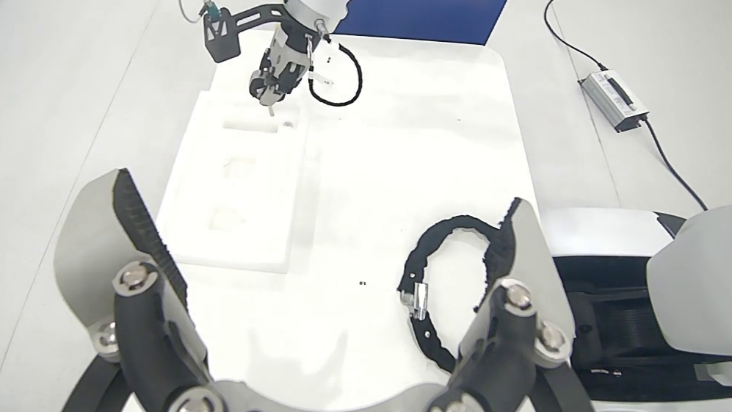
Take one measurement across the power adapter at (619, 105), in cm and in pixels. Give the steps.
True size: about 28.7 cm
Endpoints: (594, 73), (636, 126)
Size in the image = sqrt((636 - 594)^2 + (126 - 73)^2) = 68 px
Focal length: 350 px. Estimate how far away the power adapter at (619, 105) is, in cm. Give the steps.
Depth = focal length * true size / size in the image = 350 * 28.7 / 68 = 147.7 cm
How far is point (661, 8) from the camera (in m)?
1.857
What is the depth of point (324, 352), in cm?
46.8
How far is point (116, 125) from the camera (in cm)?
136.8
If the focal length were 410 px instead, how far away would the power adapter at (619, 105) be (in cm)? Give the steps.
Depth = focal length * true size / size in the image = 410 * 28.7 / 68 = 173.0 cm
